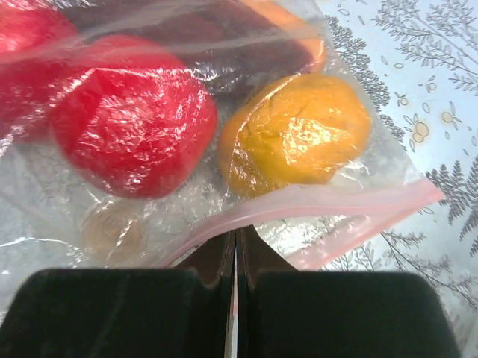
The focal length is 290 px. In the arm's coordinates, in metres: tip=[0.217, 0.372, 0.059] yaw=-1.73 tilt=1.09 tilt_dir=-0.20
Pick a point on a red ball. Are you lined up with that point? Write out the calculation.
Red ball: at (135, 124)
Spot straight below the gripper: (231, 225)
Error right in the image ≈ -0.049 m
Error up in the image ≈ 0.043 m
Image right, in the arm's axes = (cos(yaw), sin(yaw)) = (cos(-1.73), sin(-1.73)) = (-0.159, -0.987)
Image up, in the arm's axes = (-sin(yaw), cos(yaw)) = (0.987, -0.159)
Move = error right · image right + error up · image up = -0.049 · (-0.159, -0.987) + 0.043 · (0.987, -0.159) = (0.050, 0.042) m
New position = tip + move = (0.217, 0.372) + (0.050, 0.042) = (0.267, 0.414) m
Length of the move = √(0.050² + 0.042²) = 0.065 m
Lined up (within 0.02 m)? 0.065 ≥ 0.02, so no
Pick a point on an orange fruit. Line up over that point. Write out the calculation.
Orange fruit: at (304, 127)
Spot straight below the gripper: (231, 225)
Error right in the image ≈ 0.036 m
Error up in the image ≈ 0.049 m
Image right, in the arm's axes = (cos(yaw), sin(yaw)) = (cos(-1.73), sin(-1.73)) = (-0.159, -0.987)
Image up, in the arm's axes = (-sin(yaw), cos(yaw)) = (0.987, -0.159)
Move = error right · image right + error up · image up = 0.036 · (-0.159, -0.987) + 0.049 · (0.987, -0.159) = (0.043, -0.043) m
New position = tip + move = (0.217, 0.372) + (0.043, -0.043) = (0.260, 0.329) m
Length of the move = √(0.043² + (-0.043)²) = 0.061 m
Lined up already (within 0.02 m)? 0.061 ≥ 0.02, so no
